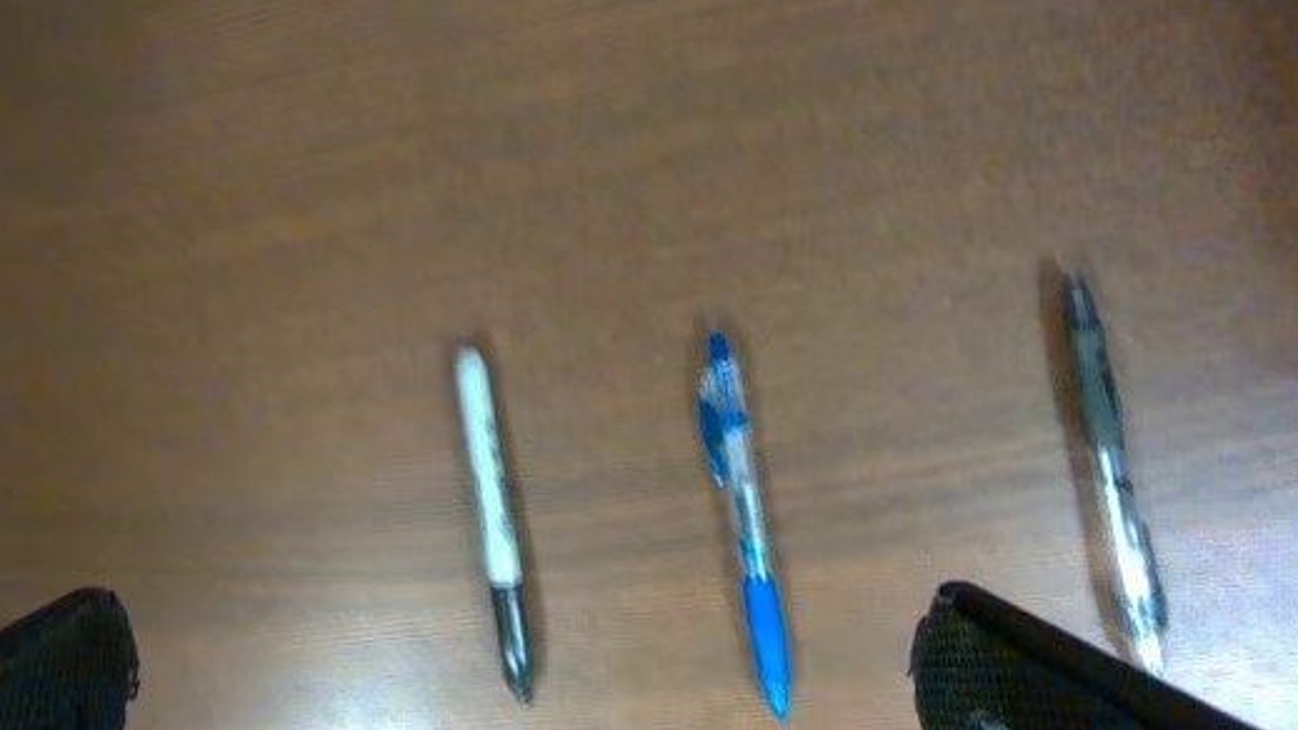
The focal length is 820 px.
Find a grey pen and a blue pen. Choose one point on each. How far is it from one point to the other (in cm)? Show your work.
Grey pen: pixel (496, 518), depth: about 29.7 cm
Blue pen: pixel (724, 416), depth: about 28.0 cm
Difference in the image plane: about 8.8 cm
Depth difference = 29.7 - 28.0 = 1.7 cm
Straight-line distance = sqrt(difference in the image plane^2 + depth difference^2) = sqrt(8.8^2 + 1.7^2) = 9.0 cm
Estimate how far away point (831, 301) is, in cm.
27.7
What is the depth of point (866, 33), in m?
0.262
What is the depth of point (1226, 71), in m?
0.248
